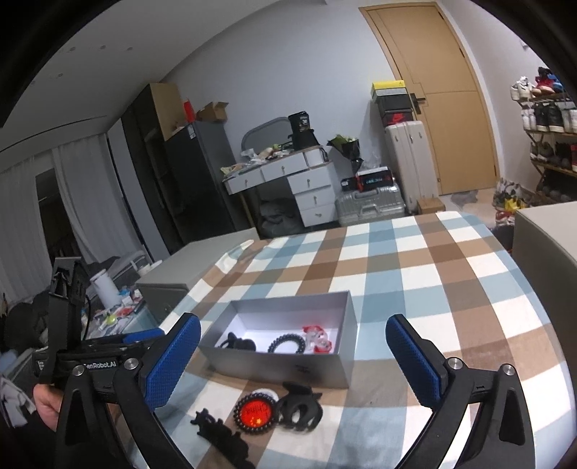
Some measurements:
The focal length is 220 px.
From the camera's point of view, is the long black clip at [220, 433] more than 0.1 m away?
Yes.
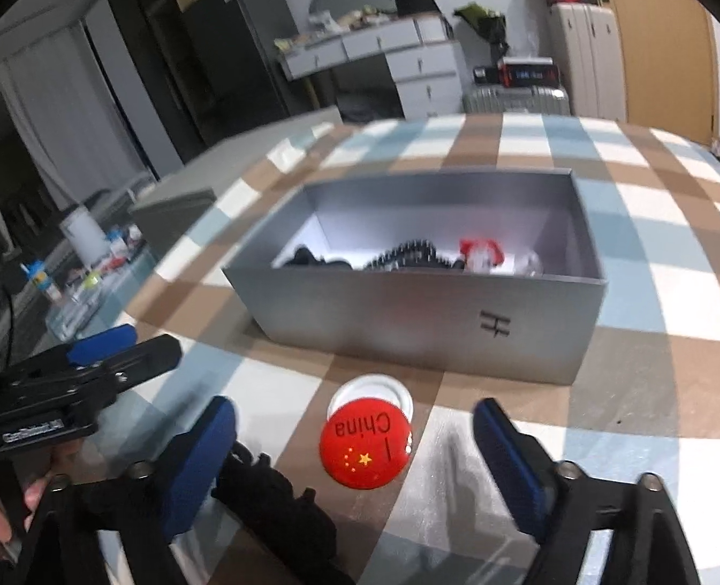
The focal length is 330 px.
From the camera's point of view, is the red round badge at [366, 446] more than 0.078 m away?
Yes.
